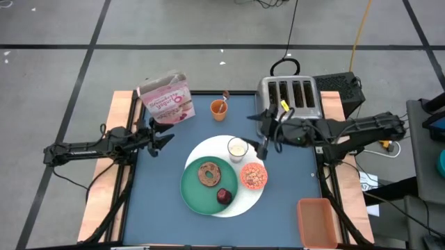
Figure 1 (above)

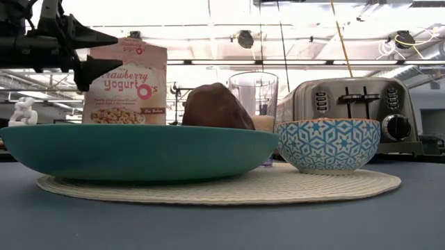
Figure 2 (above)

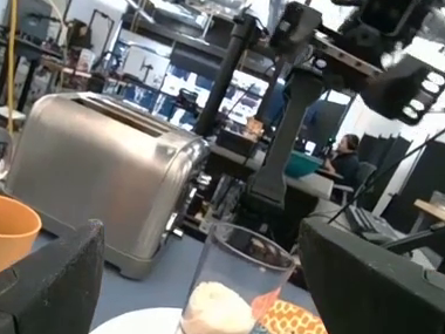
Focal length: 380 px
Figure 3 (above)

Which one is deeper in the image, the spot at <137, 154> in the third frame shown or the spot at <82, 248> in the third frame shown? The spot at <137, 154> in the third frame shown
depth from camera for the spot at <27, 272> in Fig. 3 2.7 inches
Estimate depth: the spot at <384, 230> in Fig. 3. 47.5 inches
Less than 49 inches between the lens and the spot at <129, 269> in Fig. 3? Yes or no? Yes
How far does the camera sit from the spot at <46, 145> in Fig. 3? 19.6 inches
